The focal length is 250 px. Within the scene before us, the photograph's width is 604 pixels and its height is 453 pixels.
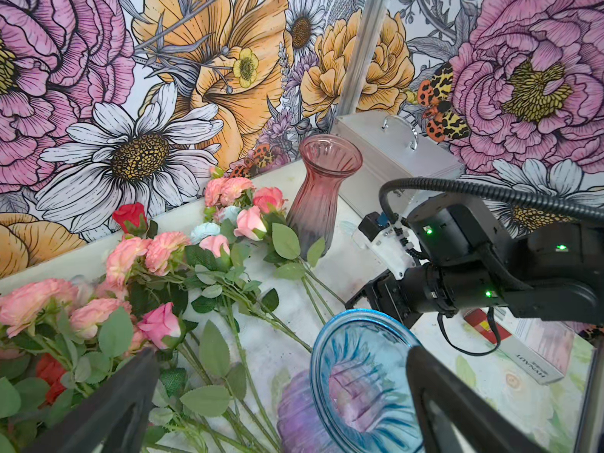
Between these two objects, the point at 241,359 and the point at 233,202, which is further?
the point at 233,202

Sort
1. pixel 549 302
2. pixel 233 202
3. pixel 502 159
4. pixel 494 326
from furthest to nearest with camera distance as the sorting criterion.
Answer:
pixel 502 159 → pixel 233 202 → pixel 494 326 → pixel 549 302

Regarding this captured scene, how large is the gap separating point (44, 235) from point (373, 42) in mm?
810

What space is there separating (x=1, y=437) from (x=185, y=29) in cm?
50.6

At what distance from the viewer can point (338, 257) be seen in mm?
547

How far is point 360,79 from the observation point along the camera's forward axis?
71.3cm

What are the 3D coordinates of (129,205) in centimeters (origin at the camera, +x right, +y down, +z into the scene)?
(-33.3, -3.9, 46.8)

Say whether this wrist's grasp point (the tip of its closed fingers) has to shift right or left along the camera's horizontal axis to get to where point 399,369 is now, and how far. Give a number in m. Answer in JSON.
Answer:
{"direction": "right", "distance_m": 0.087}

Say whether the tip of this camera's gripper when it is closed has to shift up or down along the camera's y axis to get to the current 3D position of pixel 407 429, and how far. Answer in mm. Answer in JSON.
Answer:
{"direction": "down", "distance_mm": 90}

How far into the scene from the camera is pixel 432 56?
0.578 m

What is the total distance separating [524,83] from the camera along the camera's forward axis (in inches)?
19.42

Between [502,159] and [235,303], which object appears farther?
[502,159]

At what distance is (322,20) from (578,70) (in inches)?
18.09

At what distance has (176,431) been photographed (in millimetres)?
300

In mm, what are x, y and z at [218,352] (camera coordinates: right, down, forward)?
(-116, 160, 345)

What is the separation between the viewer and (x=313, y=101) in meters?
0.681

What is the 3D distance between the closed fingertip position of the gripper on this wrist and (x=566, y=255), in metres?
0.252

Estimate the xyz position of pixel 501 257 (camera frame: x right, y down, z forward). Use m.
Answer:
(0.185, 0.026, 0.250)

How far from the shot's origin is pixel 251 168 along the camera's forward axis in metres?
0.675

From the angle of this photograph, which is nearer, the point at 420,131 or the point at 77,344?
the point at 77,344

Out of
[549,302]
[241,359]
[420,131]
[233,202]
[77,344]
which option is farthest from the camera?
[420,131]

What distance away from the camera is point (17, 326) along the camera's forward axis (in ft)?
0.881

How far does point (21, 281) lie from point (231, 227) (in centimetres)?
35.6

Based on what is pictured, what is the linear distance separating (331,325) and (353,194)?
1.509 ft

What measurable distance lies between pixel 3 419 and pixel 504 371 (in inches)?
26.77

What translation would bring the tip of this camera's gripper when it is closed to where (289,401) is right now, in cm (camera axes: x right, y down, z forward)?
(-1.0, 15.9, 22.9)

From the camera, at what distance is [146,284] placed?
38.1 centimetres
